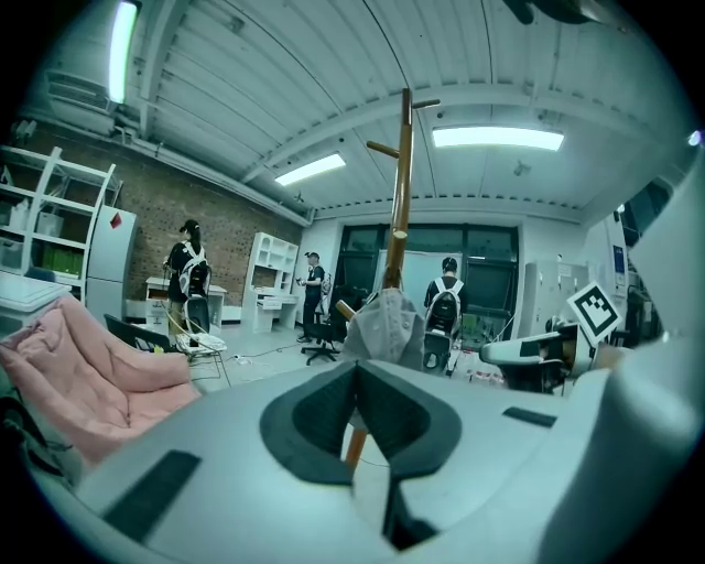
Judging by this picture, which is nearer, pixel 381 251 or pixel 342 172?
pixel 342 172

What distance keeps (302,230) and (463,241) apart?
345.1 centimetres

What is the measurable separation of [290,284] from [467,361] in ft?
11.343

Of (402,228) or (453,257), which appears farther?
(453,257)

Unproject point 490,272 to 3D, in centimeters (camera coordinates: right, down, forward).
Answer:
(226.0, -11.4, 223.8)

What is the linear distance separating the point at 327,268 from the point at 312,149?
7.076 feet

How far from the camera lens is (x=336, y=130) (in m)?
1.298

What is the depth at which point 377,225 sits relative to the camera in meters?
3.339

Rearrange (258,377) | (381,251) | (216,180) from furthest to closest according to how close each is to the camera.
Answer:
(381,251)
(216,180)
(258,377)

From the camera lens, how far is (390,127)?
1.337 metres

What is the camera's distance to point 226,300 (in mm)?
2473

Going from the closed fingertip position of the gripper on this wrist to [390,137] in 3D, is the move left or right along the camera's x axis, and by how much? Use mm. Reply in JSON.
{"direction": "right", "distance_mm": 414}

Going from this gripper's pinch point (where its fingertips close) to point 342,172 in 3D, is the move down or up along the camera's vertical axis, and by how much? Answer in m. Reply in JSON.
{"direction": "up", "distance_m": 1.664}

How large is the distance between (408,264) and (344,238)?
5.073 ft

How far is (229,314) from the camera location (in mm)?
2518

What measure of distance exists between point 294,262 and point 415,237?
8.323 feet

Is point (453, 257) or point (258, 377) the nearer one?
point (258, 377)

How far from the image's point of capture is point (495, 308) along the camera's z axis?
84.75 inches

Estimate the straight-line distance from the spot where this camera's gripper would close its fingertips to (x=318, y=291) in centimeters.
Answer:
259.8

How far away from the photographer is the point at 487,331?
2174 mm

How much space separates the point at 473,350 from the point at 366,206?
3205 millimetres

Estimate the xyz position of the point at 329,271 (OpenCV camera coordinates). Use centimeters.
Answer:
(-45.9, -16.7, 337.9)

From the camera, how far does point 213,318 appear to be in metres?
2.118

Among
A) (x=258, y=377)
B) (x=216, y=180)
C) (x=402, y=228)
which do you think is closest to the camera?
(x=402, y=228)

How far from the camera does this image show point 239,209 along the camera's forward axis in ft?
8.314

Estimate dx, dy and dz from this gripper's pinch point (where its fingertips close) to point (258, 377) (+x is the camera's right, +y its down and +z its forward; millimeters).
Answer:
(-929, 909, 1250)

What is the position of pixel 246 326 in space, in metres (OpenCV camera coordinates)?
(-1.865, 0.830, 2.568)
